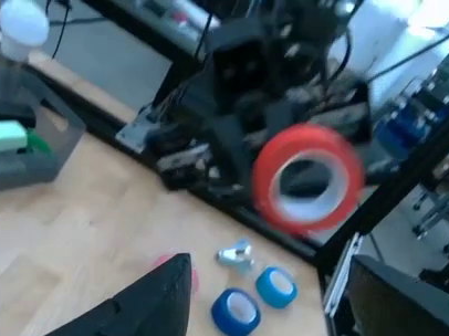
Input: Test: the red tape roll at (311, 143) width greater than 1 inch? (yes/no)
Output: Yes.
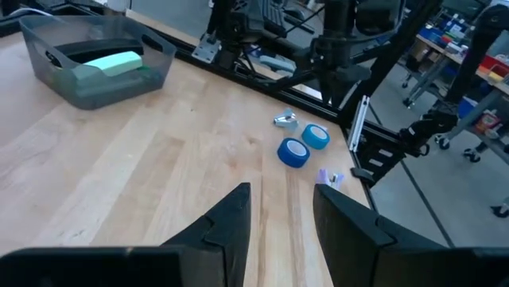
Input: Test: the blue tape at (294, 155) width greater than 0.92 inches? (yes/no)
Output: Yes.
